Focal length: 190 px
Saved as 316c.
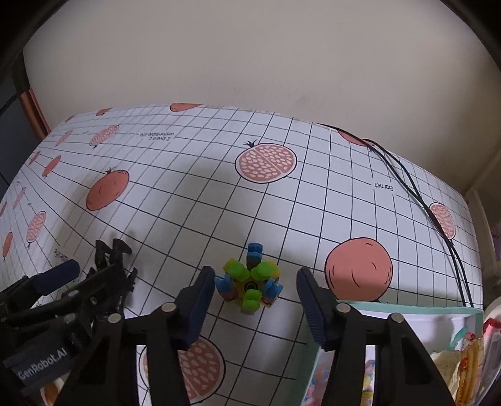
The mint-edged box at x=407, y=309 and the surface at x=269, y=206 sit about 0.148 m from each other.
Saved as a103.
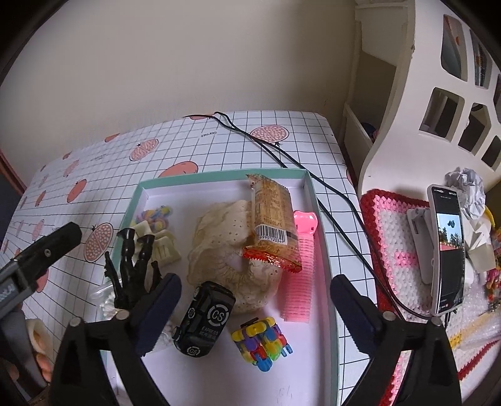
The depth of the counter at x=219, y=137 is 0.321 m.
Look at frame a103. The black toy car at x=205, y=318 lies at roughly 0.133 m from the camera.
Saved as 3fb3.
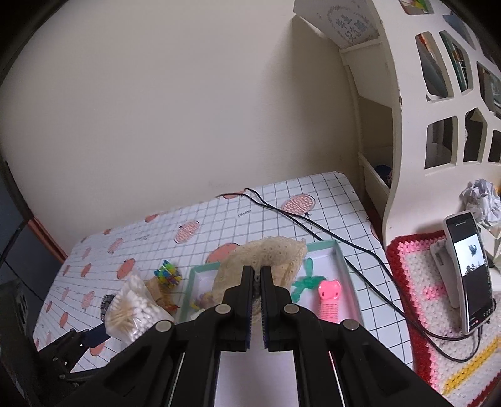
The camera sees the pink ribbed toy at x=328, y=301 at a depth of 0.191 m.
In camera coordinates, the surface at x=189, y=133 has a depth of 0.454 m.
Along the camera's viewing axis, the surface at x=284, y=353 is 0.184 m out.
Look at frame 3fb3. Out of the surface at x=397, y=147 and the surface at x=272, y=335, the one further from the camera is the surface at x=397, y=147.
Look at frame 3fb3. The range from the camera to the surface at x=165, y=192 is 0.591 m.
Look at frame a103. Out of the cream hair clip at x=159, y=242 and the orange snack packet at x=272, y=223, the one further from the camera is the cream hair clip.
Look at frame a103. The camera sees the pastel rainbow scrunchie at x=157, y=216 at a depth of 0.205 m.
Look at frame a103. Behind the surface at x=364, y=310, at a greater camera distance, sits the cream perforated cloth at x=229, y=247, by 0.092 m.
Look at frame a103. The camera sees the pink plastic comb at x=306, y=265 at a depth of 0.163 m.
